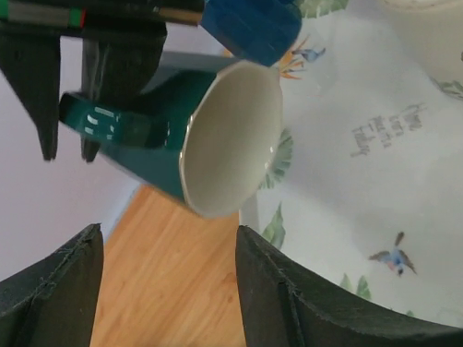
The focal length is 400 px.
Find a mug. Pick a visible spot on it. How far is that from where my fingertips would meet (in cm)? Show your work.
Where the fingertips would meet: at (168, 234), depth ≈ 14.9 cm
Mug: at (183, 147), depth ≈ 18.4 cm
Forward = object depth - fingertip depth = 18.4 - 14.9 = 3.5 cm
Right of the fingertips ≈ 0.6 cm
Down from the fingertips ≈ -3.6 cm
Total distance = sqrt(forward^2 + right^2 + down^2) = sqrt(3.5^2 + 0.6^2 + (-3.6)^2) = 5.1 cm
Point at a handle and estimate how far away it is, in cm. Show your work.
Location: (109, 125)
Edge pixels: (60, 109), (164, 140)
Size in pixels = sqrt((164 - 60)^2 + (140 - 109)^2) = 109 px
Physical size ≈ 5.1 cm
Distance from the camera = focal length * physical size / size in pixels = 400 * 5.1 / 109 = 18.7 cm
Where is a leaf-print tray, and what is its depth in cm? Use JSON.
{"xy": [405, 201], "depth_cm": 29.4}
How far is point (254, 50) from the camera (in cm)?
43.9
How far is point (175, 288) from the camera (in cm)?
46.9
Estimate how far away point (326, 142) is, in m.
0.36
